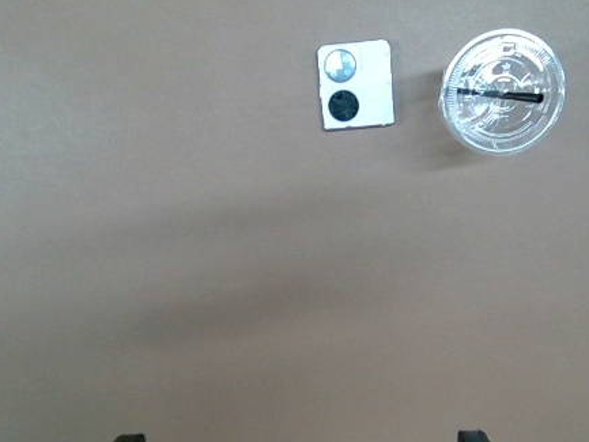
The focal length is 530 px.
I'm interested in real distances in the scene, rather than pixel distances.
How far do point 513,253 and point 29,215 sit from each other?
55.6 centimetres

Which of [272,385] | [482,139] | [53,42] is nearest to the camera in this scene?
[482,139]

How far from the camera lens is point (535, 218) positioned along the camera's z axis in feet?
1.85

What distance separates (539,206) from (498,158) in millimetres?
71

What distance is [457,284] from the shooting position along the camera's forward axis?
23.15 inches

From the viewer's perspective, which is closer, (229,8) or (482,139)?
(482,139)

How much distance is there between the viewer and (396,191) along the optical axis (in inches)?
22.67

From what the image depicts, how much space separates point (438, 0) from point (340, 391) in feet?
1.48

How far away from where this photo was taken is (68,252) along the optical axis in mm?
635

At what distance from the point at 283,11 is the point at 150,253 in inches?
12.03

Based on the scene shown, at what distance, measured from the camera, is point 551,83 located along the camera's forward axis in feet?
1.31

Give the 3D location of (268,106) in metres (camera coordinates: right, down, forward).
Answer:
(-0.027, -0.122, 0.575)

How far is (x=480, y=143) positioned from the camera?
0.42 meters

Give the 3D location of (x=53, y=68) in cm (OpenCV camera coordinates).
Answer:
(-25.8, -16.3, 59.5)

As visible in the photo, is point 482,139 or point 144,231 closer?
point 482,139

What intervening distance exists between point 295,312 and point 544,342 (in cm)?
29.5

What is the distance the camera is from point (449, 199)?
0.57m

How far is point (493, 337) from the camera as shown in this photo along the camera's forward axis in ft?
1.95

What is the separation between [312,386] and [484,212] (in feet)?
0.96

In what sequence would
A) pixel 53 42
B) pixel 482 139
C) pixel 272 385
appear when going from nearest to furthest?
pixel 482 139 < pixel 53 42 < pixel 272 385

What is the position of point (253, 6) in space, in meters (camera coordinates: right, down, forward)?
(-0.041, -0.220, 0.557)

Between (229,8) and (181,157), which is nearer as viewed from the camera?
(229,8)

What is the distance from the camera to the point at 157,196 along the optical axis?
610mm
